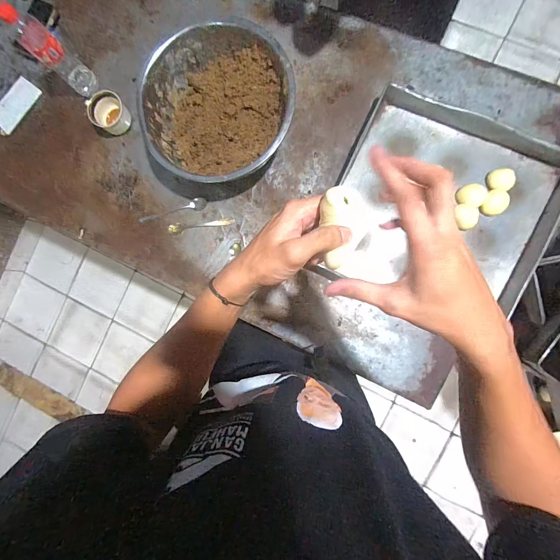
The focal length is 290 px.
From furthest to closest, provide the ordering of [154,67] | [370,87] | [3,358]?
[3,358] → [370,87] → [154,67]

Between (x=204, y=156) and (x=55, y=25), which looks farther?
(x=55, y=25)

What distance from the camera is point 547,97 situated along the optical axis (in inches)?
26.48

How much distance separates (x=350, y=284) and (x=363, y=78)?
704 millimetres

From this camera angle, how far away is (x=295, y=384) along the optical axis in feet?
1.32

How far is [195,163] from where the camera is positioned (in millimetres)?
730

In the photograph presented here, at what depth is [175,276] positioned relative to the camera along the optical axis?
77.2 centimetres

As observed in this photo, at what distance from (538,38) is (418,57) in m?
1.22

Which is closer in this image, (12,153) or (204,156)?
(204,156)

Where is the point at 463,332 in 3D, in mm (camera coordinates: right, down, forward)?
(159, 46, 252)

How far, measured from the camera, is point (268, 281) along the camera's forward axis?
11.39 inches

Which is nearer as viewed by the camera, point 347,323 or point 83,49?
point 347,323

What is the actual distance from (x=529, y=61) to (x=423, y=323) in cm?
188.8

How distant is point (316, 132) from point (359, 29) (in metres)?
0.29

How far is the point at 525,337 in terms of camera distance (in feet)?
2.45

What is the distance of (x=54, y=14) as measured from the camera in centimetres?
80.3

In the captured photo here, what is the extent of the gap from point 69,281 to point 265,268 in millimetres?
1791

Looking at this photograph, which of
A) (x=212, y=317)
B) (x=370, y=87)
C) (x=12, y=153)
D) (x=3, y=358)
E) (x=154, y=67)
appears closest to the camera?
(x=212, y=317)

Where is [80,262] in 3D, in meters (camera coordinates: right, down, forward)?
(-1.132, -0.099, 1.611)

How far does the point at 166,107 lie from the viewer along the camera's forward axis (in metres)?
0.72

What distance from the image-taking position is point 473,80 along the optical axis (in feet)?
2.31

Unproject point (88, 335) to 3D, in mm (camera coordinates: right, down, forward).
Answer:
(-1094, 316, 1622)

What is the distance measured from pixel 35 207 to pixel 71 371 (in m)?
1.24
